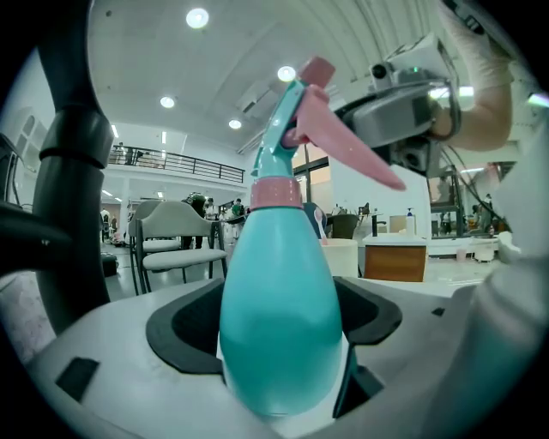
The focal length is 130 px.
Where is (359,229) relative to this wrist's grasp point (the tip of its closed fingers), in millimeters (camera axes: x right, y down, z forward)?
(2010, 219, 2731)

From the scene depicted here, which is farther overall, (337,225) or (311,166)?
(311,166)

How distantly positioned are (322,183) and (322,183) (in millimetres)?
34

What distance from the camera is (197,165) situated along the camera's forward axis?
16.967ft

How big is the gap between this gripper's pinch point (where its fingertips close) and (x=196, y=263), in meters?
0.584

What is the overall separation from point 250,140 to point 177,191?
432.9 centimetres

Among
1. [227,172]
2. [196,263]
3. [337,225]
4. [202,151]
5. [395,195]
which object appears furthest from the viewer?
[227,172]

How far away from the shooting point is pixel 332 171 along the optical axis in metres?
3.436

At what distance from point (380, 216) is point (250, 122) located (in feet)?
21.052

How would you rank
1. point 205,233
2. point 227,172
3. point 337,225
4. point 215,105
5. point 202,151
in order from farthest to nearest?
point 227,172 → point 202,151 → point 215,105 → point 337,225 → point 205,233

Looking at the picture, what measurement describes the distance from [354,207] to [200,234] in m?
3.412

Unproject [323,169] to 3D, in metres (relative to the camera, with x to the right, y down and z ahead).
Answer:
(1.577, -1.656, 4.078)

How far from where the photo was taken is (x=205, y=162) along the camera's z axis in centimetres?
537.0

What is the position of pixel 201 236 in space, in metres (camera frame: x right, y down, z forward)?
(-0.545, 0.129, 0.847)

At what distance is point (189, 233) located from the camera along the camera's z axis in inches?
32.34

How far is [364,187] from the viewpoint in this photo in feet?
9.392

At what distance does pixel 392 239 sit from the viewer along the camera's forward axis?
683 millimetres

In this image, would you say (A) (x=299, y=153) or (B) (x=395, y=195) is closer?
(B) (x=395, y=195)

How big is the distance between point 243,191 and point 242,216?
4.720 metres

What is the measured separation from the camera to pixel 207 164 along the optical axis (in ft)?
17.805

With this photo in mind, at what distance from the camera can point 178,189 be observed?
497.3 centimetres

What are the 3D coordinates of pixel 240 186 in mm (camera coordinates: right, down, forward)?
(-1924, -1681, 6584)

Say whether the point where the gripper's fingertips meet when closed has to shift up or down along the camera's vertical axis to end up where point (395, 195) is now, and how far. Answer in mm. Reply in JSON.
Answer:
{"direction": "up", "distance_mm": 598}

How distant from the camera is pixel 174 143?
4.470m

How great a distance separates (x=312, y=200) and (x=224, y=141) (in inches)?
217.17

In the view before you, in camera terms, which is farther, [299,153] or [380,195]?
[299,153]

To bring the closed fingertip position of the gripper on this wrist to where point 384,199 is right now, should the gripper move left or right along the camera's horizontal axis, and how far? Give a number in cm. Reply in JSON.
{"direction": "right", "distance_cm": 256.8}
